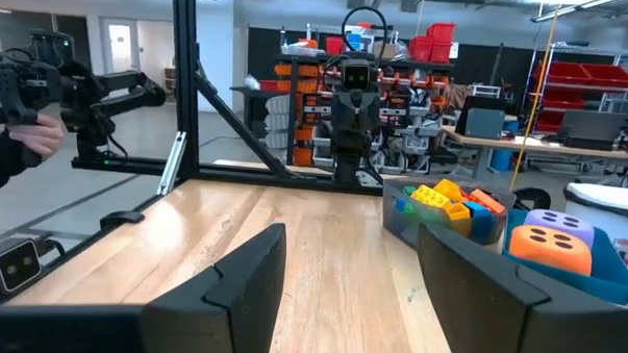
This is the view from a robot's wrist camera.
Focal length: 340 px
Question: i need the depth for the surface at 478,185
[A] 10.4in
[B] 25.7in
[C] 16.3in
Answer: B

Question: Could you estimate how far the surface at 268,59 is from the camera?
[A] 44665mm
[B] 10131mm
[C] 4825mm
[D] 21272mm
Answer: C

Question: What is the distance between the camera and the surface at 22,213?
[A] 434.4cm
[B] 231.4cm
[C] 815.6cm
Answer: B

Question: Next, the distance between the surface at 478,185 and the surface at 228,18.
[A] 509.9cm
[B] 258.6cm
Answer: A

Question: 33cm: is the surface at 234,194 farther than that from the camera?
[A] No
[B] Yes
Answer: B

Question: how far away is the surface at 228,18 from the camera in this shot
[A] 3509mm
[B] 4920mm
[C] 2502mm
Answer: B

